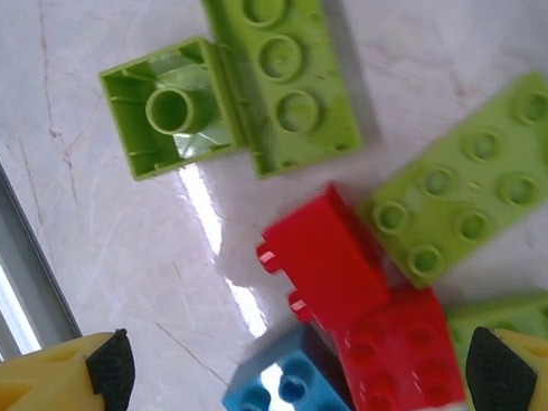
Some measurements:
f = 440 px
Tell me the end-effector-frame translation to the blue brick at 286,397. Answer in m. left 0.003 meters / down 0.039 meters / forward 0.020 meters
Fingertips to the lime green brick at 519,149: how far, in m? 0.082 meters
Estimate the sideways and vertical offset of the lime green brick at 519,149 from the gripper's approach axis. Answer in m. right 0.061 meters / up 0.029 meters
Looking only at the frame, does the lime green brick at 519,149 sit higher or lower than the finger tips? higher
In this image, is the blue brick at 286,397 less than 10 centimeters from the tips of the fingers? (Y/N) Y
